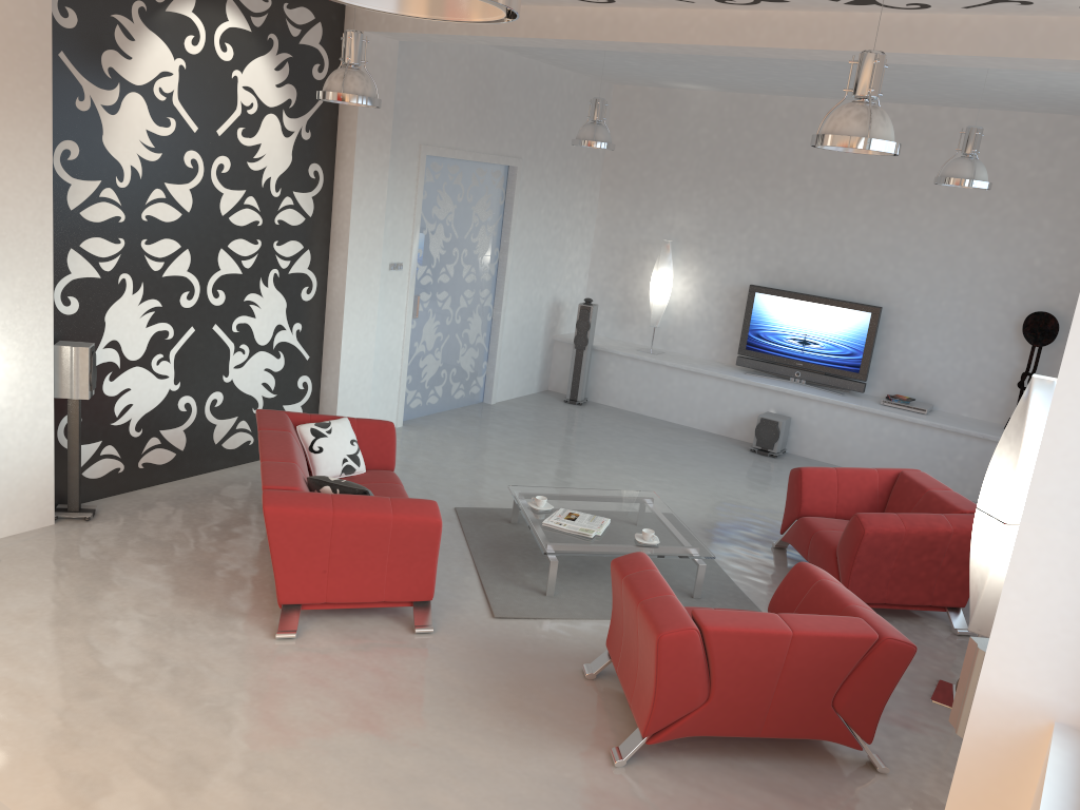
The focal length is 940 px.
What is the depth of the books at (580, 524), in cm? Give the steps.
Endpoints: (548, 516), (606, 529)
Actual span ≈ 38.1 cm
Span in pixels = √((606 − 548)² + (529 − 516)²) = 59 px
Distance = focal length × actual span / span in pixels = 940 × 38.1 / 59 = 607.0 cm
